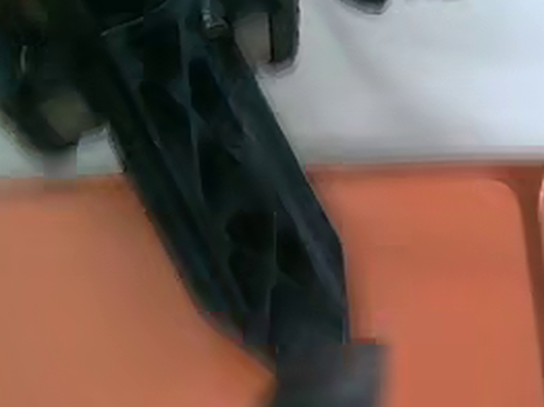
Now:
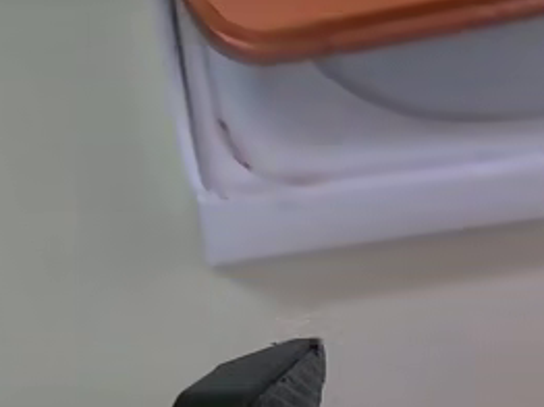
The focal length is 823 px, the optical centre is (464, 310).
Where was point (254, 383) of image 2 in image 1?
on the gripper
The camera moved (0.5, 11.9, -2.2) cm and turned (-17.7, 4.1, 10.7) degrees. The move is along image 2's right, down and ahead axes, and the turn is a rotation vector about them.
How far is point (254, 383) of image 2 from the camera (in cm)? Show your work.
Match in image 1: it moves with the camera, so can't triangulate
Estimated depth ≈ 7.9 cm
